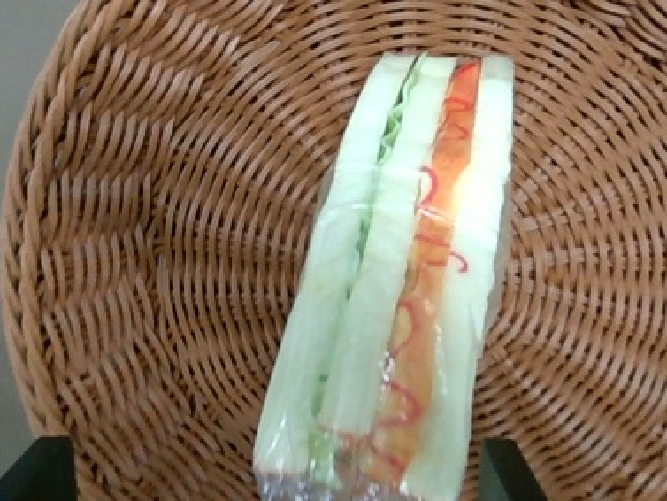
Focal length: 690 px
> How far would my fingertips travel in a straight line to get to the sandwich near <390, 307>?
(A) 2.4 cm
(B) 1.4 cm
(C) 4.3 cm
C
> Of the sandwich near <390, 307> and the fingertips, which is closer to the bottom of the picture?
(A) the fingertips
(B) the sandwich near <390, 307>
A
